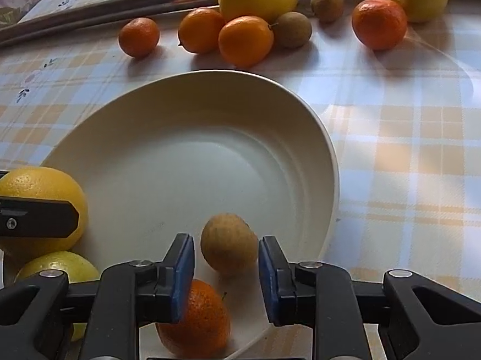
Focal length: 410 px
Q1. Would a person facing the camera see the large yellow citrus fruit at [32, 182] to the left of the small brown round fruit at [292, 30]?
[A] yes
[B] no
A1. [B]

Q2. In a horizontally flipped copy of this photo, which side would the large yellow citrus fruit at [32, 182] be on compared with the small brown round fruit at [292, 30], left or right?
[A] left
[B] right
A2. [B]

